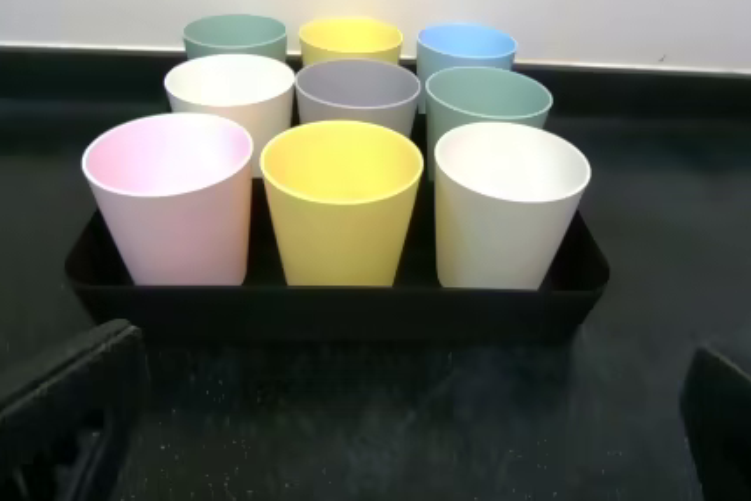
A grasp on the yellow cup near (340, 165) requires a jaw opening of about 6.5 cm.
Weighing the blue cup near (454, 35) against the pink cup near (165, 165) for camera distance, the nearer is the pink cup.
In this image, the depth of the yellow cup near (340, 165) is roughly 29.6 cm.
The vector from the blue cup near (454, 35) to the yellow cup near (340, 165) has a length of 20.0 cm.
